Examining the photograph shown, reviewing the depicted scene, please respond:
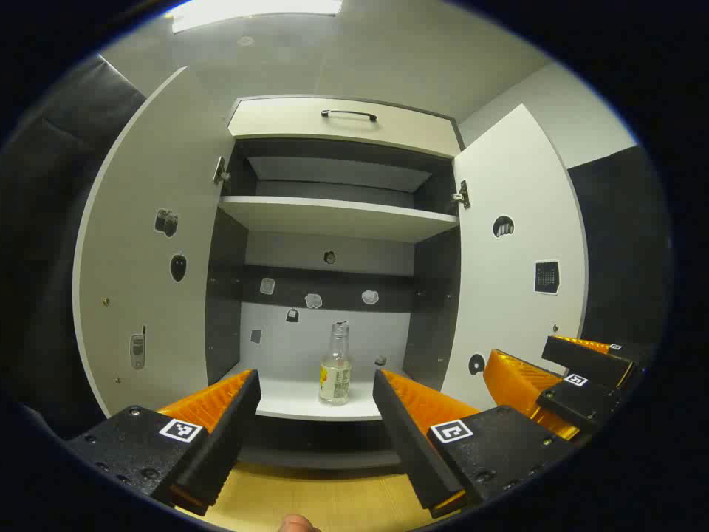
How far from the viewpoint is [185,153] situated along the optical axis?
8.67 inches

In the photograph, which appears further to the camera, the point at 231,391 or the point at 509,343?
the point at 509,343

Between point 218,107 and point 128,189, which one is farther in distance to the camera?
point 218,107

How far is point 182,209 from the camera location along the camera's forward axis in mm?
243

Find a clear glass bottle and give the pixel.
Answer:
(335, 366)

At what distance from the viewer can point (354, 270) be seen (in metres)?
0.648

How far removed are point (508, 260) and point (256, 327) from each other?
2.016 feet

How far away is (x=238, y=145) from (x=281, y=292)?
0.438 m

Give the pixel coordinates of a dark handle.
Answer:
(372, 118)

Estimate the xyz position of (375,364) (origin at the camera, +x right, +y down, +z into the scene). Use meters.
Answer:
(0.070, 0.325, 0.636)

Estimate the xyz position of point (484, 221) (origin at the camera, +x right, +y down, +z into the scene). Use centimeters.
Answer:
(22.2, -8.4, 34.9)

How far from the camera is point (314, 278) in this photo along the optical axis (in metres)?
0.630

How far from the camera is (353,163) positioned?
518mm

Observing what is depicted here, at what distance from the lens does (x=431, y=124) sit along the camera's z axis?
1.426ft

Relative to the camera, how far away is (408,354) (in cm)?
61.9

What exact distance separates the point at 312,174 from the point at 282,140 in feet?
0.657

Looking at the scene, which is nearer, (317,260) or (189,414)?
(189,414)

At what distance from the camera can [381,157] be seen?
0.471m

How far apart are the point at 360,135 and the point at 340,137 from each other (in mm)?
38
